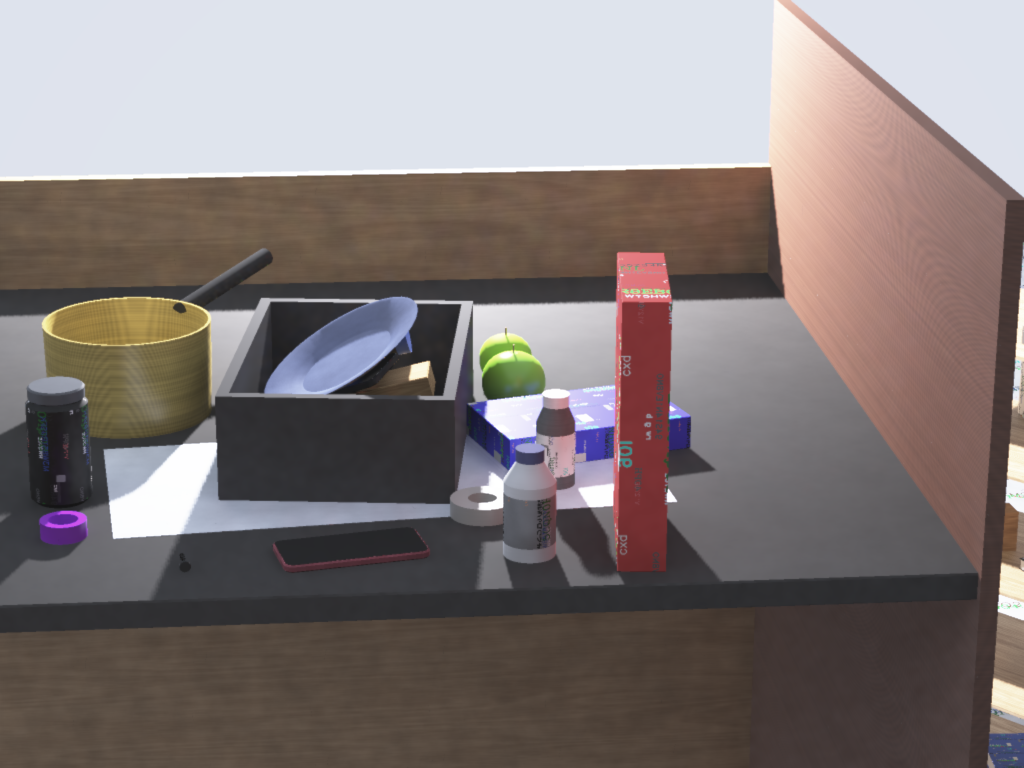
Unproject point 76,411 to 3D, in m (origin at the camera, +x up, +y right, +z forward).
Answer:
(-0.030, -0.468, 2.712)

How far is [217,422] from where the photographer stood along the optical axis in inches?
107.78

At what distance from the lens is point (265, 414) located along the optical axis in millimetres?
2733

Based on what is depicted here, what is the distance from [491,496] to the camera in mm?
2735

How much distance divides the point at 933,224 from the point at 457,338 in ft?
1.881

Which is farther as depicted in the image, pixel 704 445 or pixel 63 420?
pixel 704 445

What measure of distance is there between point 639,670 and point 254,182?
95.4 centimetres

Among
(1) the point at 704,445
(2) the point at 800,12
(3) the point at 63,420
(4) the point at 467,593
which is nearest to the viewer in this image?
(4) the point at 467,593

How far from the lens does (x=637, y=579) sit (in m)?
2.557

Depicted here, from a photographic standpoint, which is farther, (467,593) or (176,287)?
(176,287)

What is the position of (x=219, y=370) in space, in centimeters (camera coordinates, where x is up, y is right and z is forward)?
(1.7, -37.2, 320.6)

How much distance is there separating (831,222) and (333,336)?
2.287 ft

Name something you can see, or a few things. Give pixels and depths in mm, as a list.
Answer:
- bottle (557, 436): 2780 mm
- jar (58, 442): 2712 mm

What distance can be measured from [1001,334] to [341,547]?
706mm

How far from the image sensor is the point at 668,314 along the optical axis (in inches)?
98.01

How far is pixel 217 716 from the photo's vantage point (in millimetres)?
3790

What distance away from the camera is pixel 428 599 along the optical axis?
2528 millimetres

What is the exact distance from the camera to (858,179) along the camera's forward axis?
3064 mm
